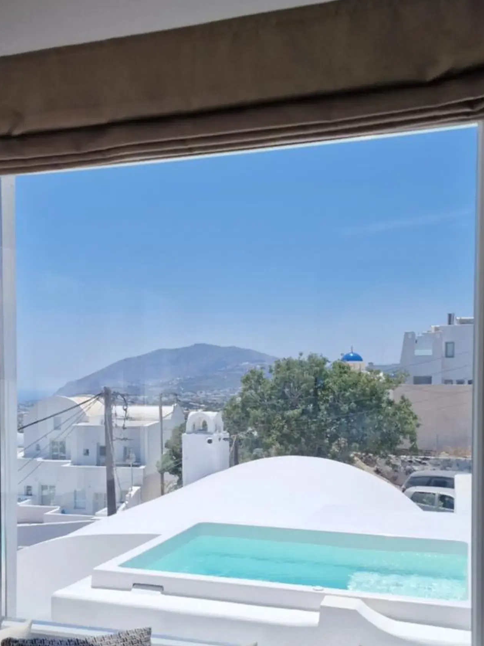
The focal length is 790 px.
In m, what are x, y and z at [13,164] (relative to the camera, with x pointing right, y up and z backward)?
(-0.62, 0.42, -2.14)

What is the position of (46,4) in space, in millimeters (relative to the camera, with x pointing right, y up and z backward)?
(-530, 854, -2194)

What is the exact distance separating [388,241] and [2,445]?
1.19 metres

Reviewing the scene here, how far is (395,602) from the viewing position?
192 cm

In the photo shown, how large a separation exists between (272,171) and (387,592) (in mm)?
1095

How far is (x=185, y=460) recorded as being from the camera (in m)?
2.12

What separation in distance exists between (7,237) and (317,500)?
114cm

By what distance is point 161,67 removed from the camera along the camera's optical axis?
2.02 m

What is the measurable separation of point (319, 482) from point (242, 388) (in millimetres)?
313

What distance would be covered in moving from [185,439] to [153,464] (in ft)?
0.38

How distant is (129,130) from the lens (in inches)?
80.3

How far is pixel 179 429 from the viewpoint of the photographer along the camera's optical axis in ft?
7.02

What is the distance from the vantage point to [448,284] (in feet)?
6.38

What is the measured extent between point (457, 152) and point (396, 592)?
1.06 m

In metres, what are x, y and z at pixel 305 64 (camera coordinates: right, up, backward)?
(0.14, 0.59, -1.91)

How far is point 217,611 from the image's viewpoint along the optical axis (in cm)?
202

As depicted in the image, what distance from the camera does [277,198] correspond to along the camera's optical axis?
2080 mm

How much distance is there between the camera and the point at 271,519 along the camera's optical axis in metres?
2.03
